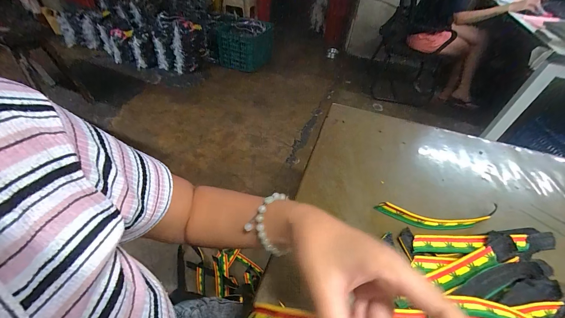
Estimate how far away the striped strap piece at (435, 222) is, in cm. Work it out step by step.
Endpoints: (373, 208), (496, 210)
Real size ≈ 19.6 cm
Apparent size = √((496 - 373)² + (210 - 208)²) = 123 px
Focal length ≈ 240 px
Distance = focal length · real size / apparent size = 240 · 19.6 / 123 = 38.2 cm
